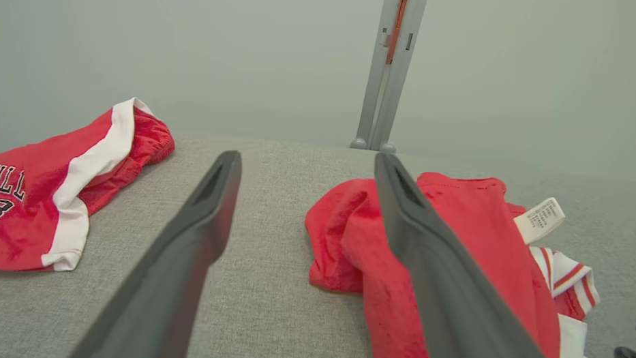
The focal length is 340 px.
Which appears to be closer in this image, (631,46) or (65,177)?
(65,177)

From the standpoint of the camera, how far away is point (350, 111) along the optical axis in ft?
2.573

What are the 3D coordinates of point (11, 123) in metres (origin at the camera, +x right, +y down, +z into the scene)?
(-0.753, -0.134, 0.747)

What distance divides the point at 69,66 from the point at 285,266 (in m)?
0.741

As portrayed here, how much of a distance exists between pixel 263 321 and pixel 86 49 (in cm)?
74.1

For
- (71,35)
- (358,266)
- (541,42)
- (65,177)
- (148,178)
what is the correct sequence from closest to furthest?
(358,266)
(65,177)
(148,178)
(71,35)
(541,42)

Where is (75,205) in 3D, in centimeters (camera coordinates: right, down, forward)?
(-21.4, 2.4, 28.2)

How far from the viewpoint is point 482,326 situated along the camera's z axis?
2.41 inches

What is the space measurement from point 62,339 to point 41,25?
0.740 metres

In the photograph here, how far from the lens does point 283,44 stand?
69.1 centimetres

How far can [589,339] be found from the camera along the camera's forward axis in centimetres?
26.3

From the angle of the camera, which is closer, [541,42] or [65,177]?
[65,177]

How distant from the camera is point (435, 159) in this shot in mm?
503

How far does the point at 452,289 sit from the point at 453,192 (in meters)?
0.230

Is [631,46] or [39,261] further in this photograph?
[631,46]

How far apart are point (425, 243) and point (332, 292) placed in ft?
0.653

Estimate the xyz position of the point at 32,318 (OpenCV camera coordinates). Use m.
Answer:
(-0.188, 0.093, 0.211)

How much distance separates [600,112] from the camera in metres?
0.801

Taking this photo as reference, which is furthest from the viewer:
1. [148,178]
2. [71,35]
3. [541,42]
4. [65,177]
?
[541,42]

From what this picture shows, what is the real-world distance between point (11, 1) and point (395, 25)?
0.808 meters

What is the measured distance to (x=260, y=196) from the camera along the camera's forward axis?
0.349 m

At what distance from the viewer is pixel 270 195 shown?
1.152 feet

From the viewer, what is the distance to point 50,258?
23.6 centimetres
